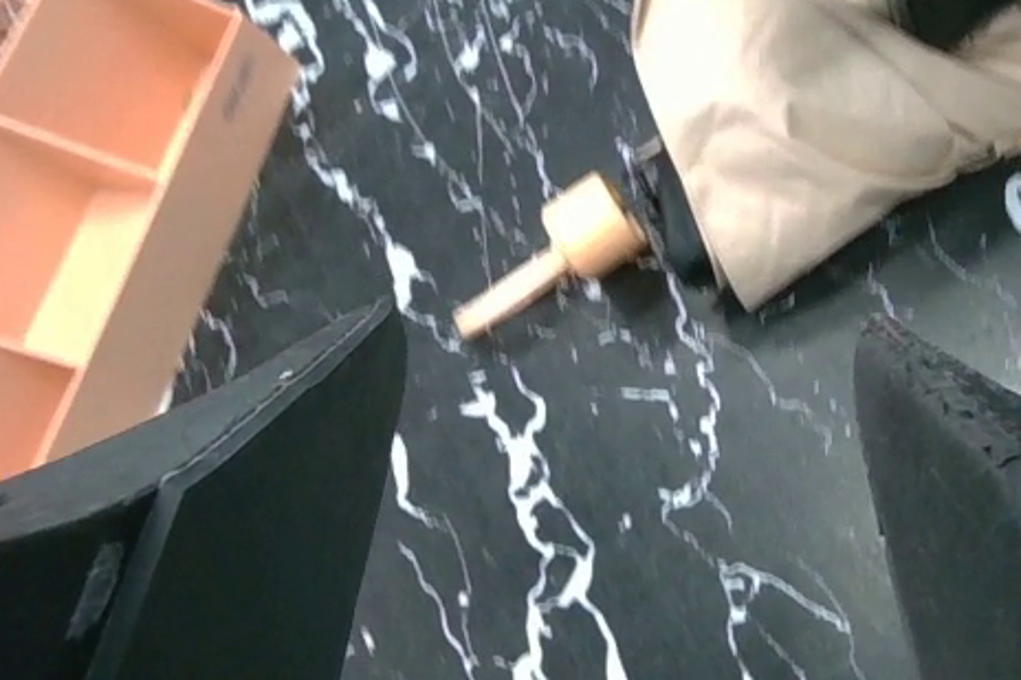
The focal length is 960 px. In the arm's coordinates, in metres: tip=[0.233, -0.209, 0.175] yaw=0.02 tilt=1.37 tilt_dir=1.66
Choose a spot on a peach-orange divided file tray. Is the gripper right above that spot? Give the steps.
Peach-orange divided file tray: at (3, 359)
Where the gripper would land: (809, 511)
Error right in the picture ≈ -0.290 m
Error up in the picture ≈ 0.063 m
Picture right, in the arm's axes = (cos(yaw), sin(yaw)) = (cos(0.02), sin(0.02)) = (1.000, 0.020)
Picture up, in the arm's axes = (-sin(yaw), cos(yaw)) = (-0.020, 1.000)
Move = error right × picture right + error up × picture up = -0.290 × (1.000, 0.020) + 0.063 × (-0.020, 1.000) = (-0.291, 0.057) m
Target = tip + move = (0.233, -0.209) + (-0.291, 0.057) = (-0.058, -0.152) m
Length of the move = √((-0.291)² + 0.057²) = 0.297 m
Lined up (within 0.02 m)? 0.297 ≥ 0.02, so no
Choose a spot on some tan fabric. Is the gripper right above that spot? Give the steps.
Tan fabric: at (819, 117)
Where the gripper would land: (809, 511)
Error right in the picture ≈ 0.022 m
Error up in the picture ≈ 0.098 m
Picture right, in the arm's axes = (cos(yaw), sin(yaw)) = (cos(0.02), sin(0.02)) = (1.000, 0.020)
Picture up, in the arm's axes = (-sin(yaw), cos(yaw)) = (-0.020, 1.000)
Move = error right × picture right + error up × picture up = 0.022 × (1.000, 0.020) + 0.098 × (-0.020, 1.000) = (0.020, 0.098) m
Target = tip + move = (0.233, -0.209) + (0.020, 0.098) = (0.253, -0.111) m
Length of the move = √(0.020² + 0.098²) = 0.100 m
Lined up (within 0.02 m)? 0.100 ≥ 0.02, so no
